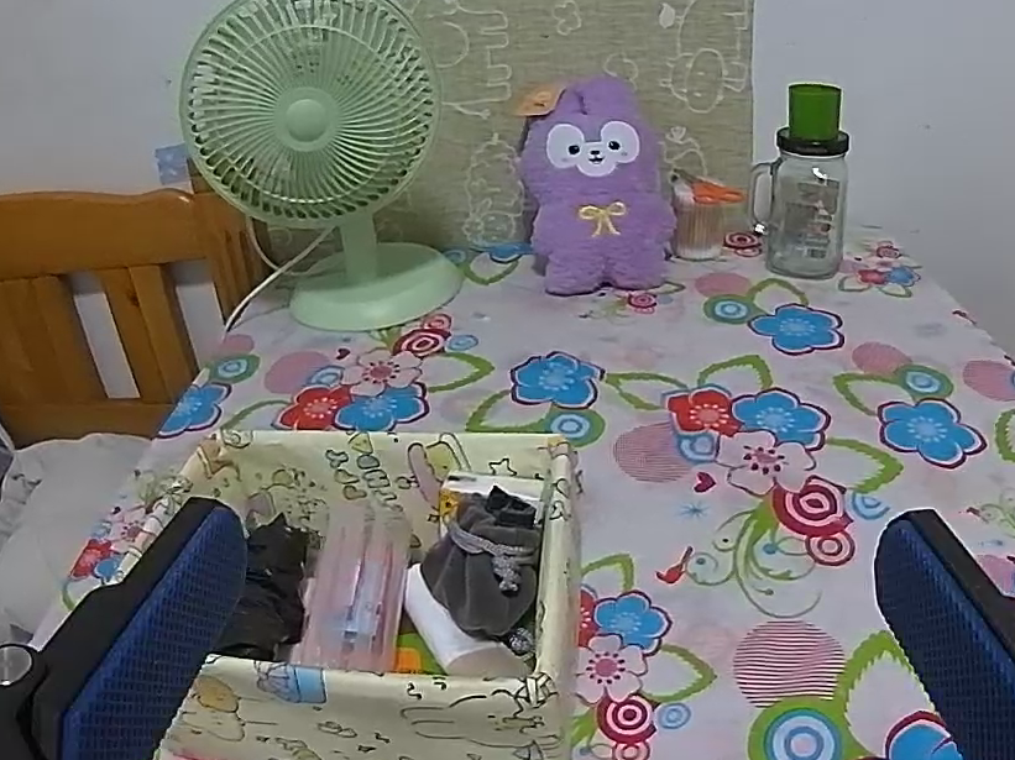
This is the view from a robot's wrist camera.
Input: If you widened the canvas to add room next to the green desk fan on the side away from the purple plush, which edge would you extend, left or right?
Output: left
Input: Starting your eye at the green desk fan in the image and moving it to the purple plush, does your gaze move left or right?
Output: right
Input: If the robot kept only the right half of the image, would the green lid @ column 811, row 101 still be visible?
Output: yes
